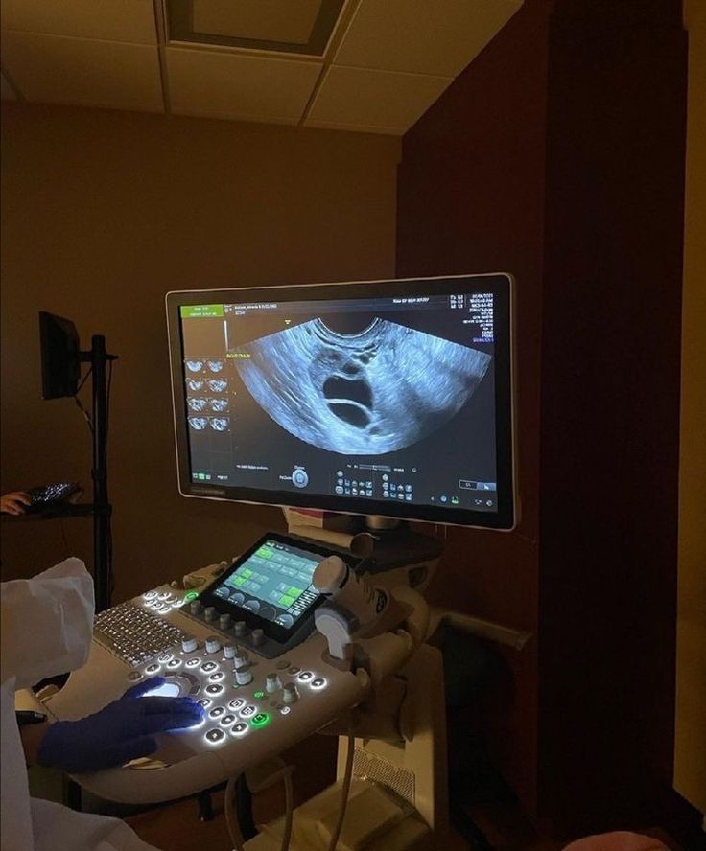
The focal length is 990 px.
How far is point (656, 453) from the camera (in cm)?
184.3
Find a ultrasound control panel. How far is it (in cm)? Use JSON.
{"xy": [216, 676], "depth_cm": 133.2}
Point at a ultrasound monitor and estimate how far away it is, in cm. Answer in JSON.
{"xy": [350, 398], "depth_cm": 158.0}
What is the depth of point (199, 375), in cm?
171.1
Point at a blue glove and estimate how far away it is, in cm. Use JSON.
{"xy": [116, 730], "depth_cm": 122.0}
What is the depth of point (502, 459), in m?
1.446
